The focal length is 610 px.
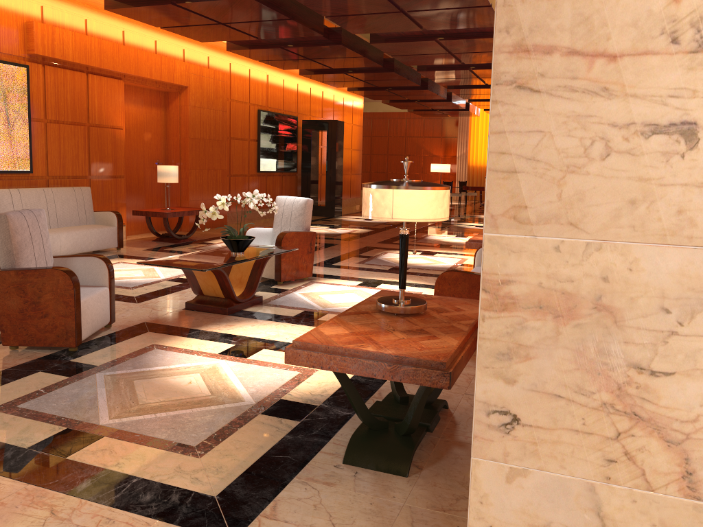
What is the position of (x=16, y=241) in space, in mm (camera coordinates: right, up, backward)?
(-2365, -19, -4289)

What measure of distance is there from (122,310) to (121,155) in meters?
5.27

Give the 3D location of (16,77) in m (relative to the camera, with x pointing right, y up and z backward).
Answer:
(-4.44, 2.15, -8.06)

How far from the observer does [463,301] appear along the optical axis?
3.48 m

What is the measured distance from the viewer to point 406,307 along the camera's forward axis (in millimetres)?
3079

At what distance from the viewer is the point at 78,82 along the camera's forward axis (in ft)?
29.9

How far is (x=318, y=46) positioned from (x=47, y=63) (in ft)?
13.3

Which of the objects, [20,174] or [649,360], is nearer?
[649,360]

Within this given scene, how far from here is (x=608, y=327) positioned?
4.78 feet

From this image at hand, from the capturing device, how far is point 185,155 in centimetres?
1154

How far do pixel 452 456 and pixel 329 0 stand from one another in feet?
19.0

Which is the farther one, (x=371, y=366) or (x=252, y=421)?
(x=252, y=421)

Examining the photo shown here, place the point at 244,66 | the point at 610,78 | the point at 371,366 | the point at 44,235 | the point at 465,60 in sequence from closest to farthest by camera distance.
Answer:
the point at 610,78, the point at 371,366, the point at 44,235, the point at 465,60, the point at 244,66

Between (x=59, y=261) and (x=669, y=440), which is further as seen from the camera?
(x=59, y=261)

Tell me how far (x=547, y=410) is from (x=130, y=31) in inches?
404

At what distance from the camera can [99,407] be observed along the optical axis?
3.35 metres

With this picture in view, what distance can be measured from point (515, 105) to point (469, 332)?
156 cm

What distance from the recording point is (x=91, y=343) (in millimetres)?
4499

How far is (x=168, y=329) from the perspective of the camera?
4.92m

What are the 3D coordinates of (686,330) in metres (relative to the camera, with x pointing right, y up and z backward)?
(0.77, -0.21, -1.40)

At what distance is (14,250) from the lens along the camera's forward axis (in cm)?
428

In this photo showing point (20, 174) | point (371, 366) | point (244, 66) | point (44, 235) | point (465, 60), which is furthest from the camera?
point (244, 66)

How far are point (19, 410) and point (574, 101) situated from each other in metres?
3.21
